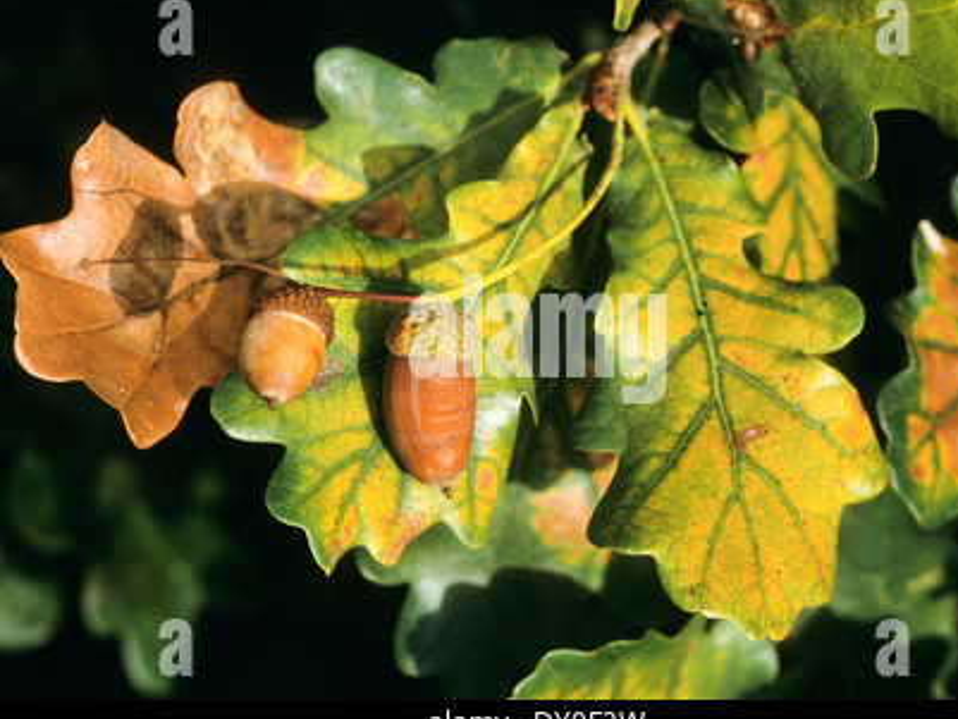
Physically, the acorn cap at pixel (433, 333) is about 0.014 metres in length.
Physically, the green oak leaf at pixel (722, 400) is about 0.087 metres in length.
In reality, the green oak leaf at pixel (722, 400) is 0.044 metres wide.
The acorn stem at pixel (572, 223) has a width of 0.002 metres.
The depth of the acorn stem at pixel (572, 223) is 0.291 metres.
